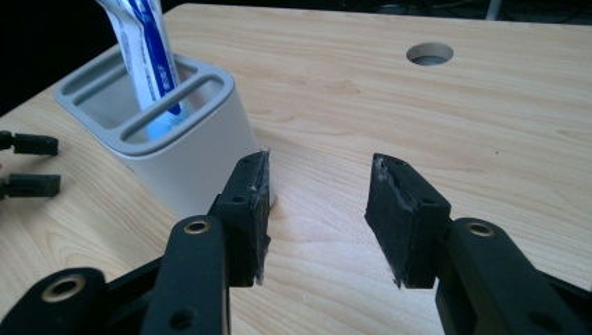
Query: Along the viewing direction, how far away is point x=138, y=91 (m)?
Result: 0.208m
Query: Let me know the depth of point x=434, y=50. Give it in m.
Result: 0.355m
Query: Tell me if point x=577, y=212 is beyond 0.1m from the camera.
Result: Yes
